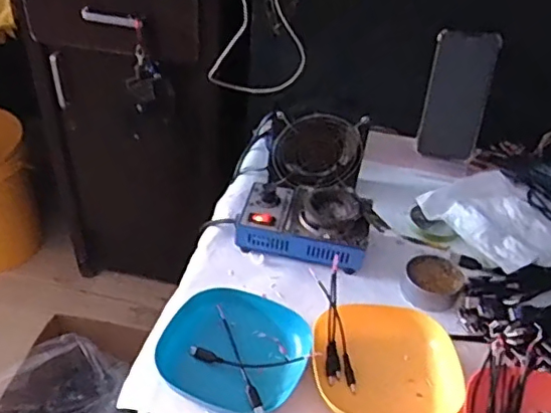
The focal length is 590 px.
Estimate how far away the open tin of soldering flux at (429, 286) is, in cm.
66.1
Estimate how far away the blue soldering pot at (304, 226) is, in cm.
70.0
